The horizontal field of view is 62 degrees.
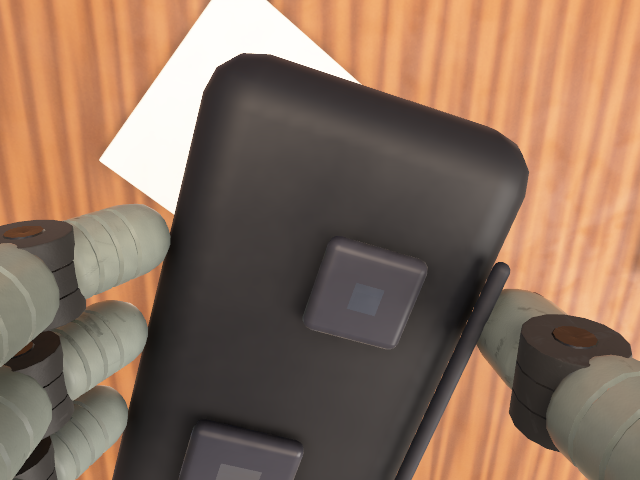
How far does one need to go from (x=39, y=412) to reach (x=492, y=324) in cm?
14.6

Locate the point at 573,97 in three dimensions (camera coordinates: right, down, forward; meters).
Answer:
(0.204, -0.115, 0.427)

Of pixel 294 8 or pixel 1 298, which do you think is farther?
pixel 294 8

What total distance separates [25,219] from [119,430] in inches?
12.14

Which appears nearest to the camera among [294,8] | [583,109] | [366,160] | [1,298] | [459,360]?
[1,298]

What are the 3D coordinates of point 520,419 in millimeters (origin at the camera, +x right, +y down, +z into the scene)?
(63, 56, 167)

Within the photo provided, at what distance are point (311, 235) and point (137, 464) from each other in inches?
4.77

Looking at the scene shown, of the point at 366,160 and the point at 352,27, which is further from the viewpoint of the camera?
the point at 352,27

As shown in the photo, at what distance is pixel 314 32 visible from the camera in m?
0.40

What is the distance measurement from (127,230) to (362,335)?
8.6 cm

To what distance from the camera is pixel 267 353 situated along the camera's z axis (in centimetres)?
19.7

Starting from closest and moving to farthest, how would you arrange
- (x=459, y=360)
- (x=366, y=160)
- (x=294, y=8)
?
(x=366, y=160)
(x=459, y=360)
(x=294, y=8)

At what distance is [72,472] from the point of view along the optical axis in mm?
183

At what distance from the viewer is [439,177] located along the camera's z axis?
175 millimetres

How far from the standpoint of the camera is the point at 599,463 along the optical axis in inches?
5.29

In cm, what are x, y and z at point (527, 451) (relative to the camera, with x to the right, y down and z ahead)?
(21.6, 22.0, 55.3)

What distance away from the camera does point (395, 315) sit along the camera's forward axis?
0.18 metres

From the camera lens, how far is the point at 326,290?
17.9 cm

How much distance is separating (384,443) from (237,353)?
7.1 centimetres

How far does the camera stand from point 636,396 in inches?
5.31

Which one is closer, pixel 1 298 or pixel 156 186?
pixel 1 298

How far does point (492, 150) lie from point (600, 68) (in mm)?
311

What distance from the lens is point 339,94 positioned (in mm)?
172
